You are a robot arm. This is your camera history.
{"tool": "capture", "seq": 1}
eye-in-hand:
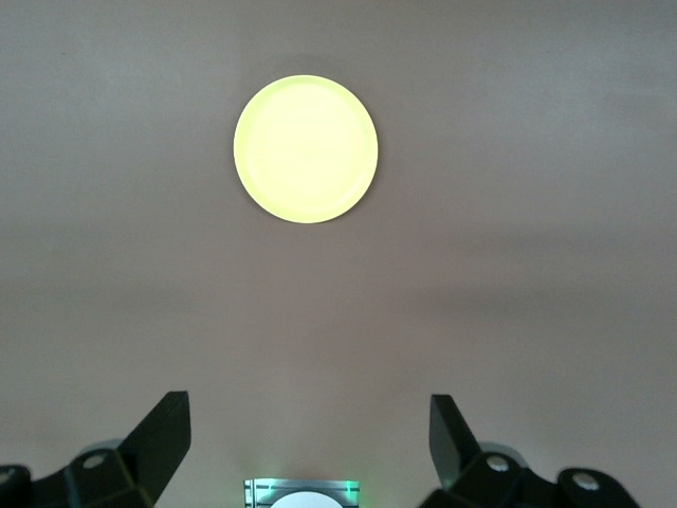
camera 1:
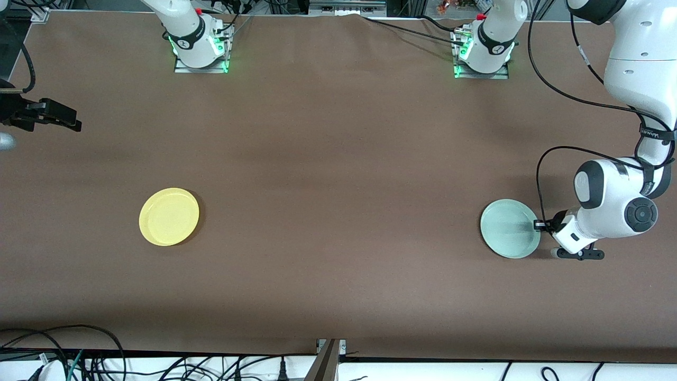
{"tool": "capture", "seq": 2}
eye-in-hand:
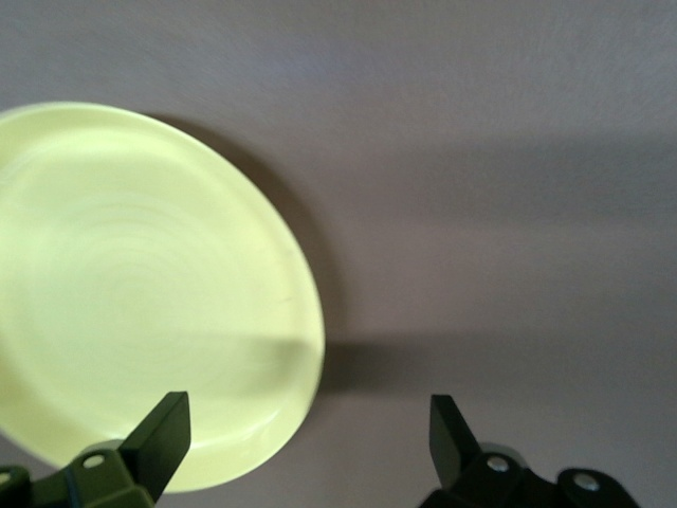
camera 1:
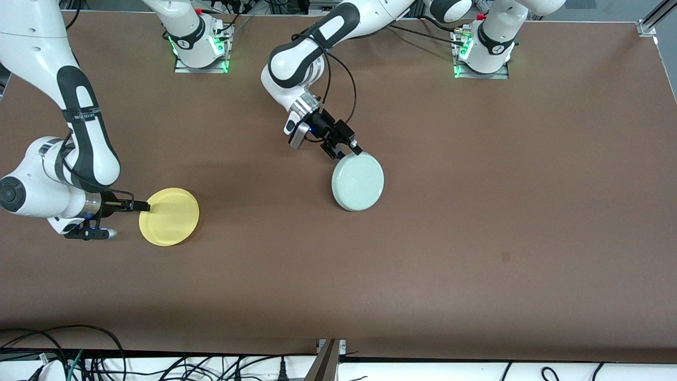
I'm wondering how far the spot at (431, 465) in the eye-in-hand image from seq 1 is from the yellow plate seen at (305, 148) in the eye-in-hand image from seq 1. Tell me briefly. Best guess: 54.9 cm.
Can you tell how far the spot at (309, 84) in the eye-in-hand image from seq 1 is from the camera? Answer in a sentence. It's roughly 51.5 cm from the lens.
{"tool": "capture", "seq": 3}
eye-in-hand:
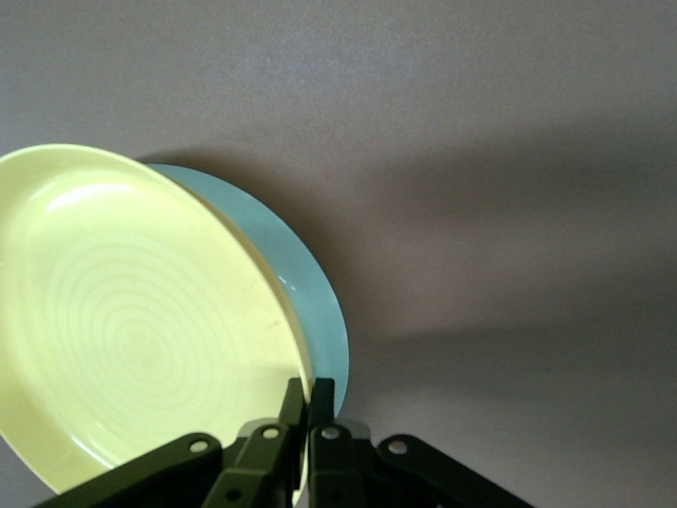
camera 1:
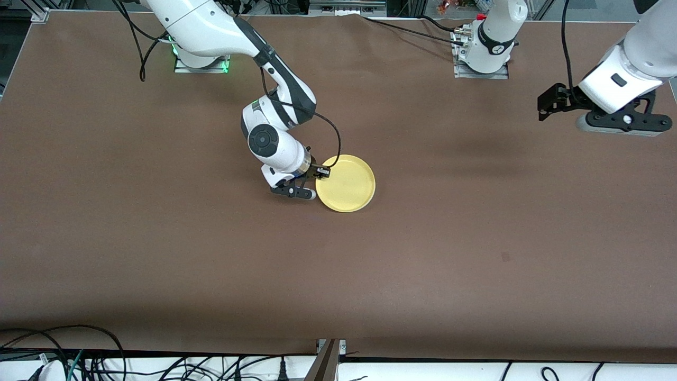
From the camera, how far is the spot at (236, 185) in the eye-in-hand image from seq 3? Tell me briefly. 18.6 cm or so.
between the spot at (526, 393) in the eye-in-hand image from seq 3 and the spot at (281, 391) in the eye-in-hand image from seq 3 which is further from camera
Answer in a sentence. The spot at (526, 393) in the eye-in-hand image from seq 3 is further away.
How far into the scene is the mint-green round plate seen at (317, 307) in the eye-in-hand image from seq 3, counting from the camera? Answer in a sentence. The mint-green round plate seen at (317, 307) in the eye-in-hand image from seq 3 sits about 18.7 cm away.
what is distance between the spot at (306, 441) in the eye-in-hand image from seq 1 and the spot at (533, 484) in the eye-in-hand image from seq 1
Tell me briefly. Straight line: 62.6 cm.
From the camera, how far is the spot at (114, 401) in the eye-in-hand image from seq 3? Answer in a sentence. It's about 18.7 cm away.
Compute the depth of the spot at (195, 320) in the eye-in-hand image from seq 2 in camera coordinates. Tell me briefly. About 19.0 cm.
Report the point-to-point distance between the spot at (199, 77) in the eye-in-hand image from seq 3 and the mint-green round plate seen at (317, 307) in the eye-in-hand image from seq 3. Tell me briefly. Close to 11.3 cm.
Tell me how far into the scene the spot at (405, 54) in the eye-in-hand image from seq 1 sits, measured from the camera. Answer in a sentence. The camera is 51.4 cm from the spot at (405, 54) in the eye-in-hand image from seq 1.
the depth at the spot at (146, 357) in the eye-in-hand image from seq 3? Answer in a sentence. That's 17.4 cm.
